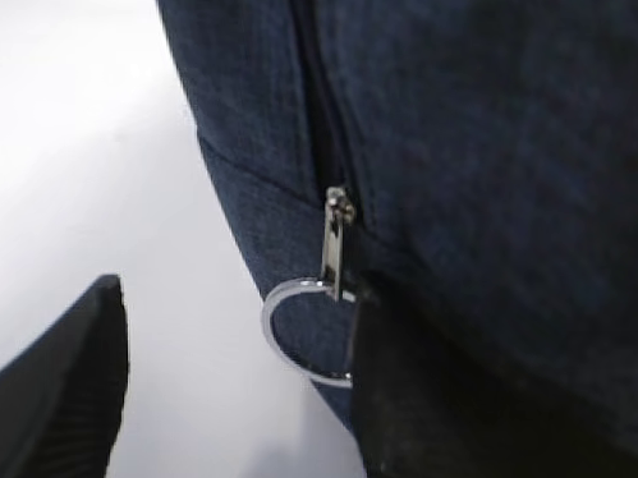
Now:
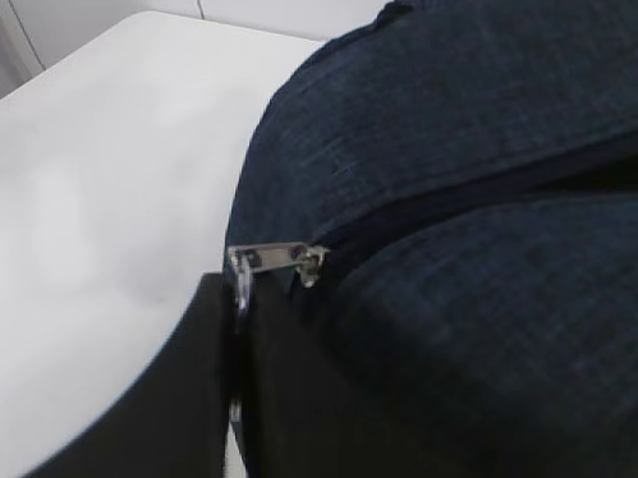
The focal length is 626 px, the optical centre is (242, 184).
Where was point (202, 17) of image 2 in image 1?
out of view
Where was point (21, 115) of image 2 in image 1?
out of view
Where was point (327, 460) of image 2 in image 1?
on the gripper
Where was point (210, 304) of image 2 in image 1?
on the gripper
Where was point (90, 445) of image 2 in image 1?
on the gripper
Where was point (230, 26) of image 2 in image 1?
out of view
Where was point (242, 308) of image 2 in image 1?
on the gripper
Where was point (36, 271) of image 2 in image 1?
out of view
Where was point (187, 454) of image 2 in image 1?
on the gripper
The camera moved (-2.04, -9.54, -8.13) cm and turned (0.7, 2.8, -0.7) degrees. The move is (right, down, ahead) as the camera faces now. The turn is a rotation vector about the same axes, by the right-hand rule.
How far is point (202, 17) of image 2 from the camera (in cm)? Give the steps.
Match in image 1: out of view, so can't triangulate
Depth ≈ 73.3 cm
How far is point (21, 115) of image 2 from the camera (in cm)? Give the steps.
Match in image 1: out of view, so can't triangulate
Depth ≈ 64.0 cm
